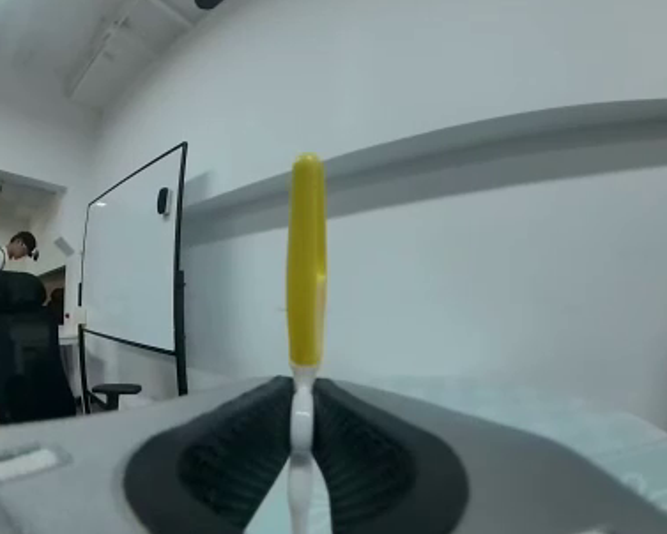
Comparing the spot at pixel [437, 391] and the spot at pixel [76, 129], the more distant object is the spot at pixel [76, 129].
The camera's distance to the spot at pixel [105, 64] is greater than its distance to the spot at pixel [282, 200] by 0.382 metres.
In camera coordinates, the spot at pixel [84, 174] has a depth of 2.033 metres.
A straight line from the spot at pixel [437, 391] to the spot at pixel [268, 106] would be 1.316 metres long.
